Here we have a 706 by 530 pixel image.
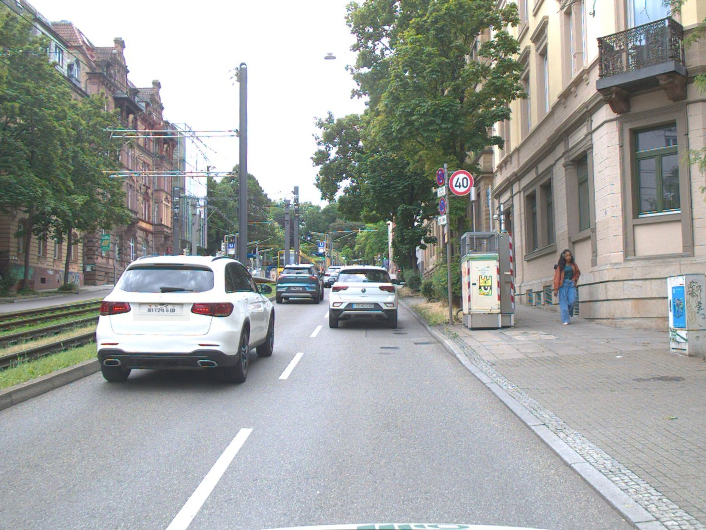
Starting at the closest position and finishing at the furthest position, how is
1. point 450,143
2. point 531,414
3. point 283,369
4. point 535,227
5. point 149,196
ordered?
point 531,414 < point 283,369 < point 450,143 < point 535,227 < point 149,196

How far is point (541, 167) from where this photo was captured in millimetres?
21608

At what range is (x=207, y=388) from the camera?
30.1 feet

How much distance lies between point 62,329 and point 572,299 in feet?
42.3

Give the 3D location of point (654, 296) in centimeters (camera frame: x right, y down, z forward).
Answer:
(609, 61, 1423)

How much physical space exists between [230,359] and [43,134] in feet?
103

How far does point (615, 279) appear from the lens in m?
15.2

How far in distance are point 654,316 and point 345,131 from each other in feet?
82.8

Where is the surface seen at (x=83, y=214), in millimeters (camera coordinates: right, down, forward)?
(-16158, -2878, 43248)

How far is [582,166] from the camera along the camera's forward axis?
18355 millimetres

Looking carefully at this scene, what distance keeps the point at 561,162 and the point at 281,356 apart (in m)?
10.3

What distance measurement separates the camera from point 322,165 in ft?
129

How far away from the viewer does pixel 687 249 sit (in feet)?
47.0

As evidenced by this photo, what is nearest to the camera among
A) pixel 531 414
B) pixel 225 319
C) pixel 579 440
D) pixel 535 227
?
pixel 579 440

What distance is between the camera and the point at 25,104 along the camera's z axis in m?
35.5

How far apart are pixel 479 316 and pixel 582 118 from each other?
5214 millimetres

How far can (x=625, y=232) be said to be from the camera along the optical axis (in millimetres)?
15167

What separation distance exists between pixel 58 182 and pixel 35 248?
51.0ft

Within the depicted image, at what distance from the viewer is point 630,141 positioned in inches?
600

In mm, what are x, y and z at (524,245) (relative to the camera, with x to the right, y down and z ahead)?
(5883, -639, 24286)

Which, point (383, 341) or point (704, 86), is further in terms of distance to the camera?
point (383, 341)

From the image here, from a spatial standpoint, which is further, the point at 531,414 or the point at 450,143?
the point at 450,143

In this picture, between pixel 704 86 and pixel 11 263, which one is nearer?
pixel 704 86
